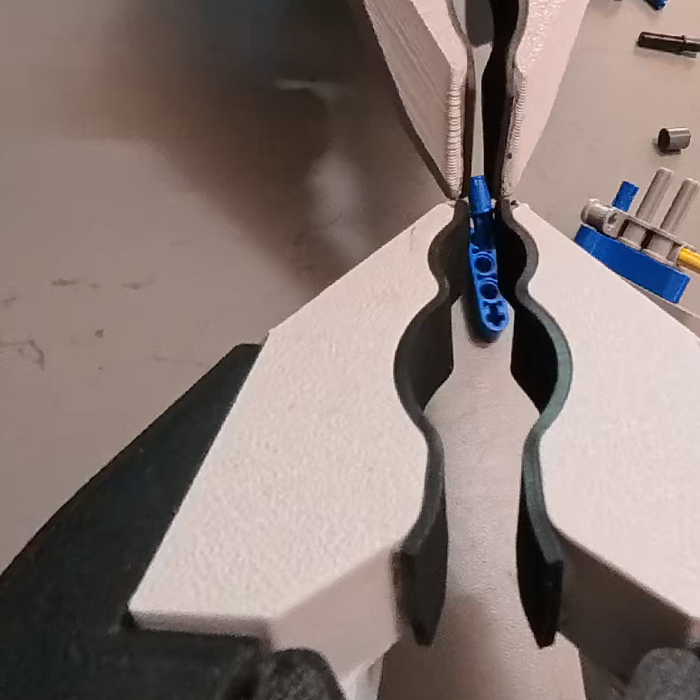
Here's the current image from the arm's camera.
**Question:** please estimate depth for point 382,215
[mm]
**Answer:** Somewhere near 203 millimeters.

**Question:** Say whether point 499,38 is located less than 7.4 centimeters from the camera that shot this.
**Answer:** No.

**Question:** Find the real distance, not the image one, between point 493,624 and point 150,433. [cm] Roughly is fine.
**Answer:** approx 10 centimeters

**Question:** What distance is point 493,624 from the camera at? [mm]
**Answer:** Point 493,624 sits about 163 millimeters away.

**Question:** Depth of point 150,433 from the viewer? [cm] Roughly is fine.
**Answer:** The camera is 9 centimeters from point 150,433.

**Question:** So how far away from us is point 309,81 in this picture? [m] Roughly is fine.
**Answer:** Somewhere near 0.22 meters.

